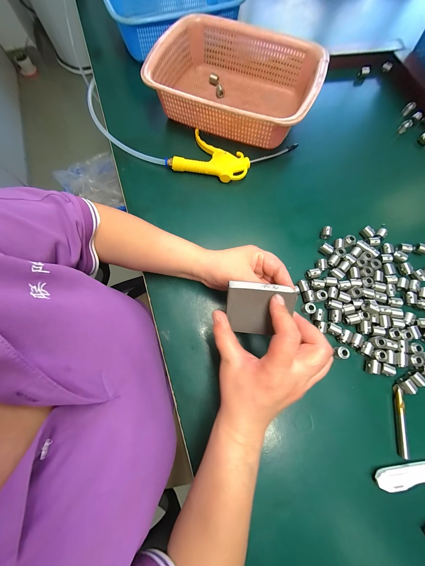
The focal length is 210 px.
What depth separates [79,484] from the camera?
0.16m

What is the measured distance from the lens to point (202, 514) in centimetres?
19.4

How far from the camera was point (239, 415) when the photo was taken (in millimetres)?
193

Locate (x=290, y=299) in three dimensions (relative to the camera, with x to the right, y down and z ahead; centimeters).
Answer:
(7.8, 1.7, 20.4)

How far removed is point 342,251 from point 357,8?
3.095 feet

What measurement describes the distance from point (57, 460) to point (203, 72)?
67.3 centimetres

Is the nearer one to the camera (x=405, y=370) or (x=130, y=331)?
(x=130, y=331)

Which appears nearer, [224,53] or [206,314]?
[206,314]

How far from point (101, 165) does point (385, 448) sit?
143.3cm

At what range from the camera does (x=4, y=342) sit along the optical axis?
136 mm

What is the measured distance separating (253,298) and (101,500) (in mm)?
205

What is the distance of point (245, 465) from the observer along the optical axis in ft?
0.63

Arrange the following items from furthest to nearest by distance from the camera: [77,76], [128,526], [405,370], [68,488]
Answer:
1. [77,76]
2. [405,370]
3. [128,526]
4. [68,488]

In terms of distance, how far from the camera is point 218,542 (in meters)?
0.18

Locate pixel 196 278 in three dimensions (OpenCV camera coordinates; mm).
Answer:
(-22, -7, 286)

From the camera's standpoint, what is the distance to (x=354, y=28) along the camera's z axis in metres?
0.70

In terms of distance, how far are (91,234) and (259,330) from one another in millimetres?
243

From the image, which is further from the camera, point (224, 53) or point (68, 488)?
point (224, 53)

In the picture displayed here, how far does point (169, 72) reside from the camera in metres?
0.41

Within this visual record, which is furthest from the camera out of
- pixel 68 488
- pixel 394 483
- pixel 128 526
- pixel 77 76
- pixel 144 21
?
pixel 77 76

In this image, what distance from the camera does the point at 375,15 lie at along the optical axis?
0.68m

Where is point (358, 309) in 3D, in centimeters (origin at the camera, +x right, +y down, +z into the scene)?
(21.4, 3.9, 30.0)

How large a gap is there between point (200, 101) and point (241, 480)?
0.50m
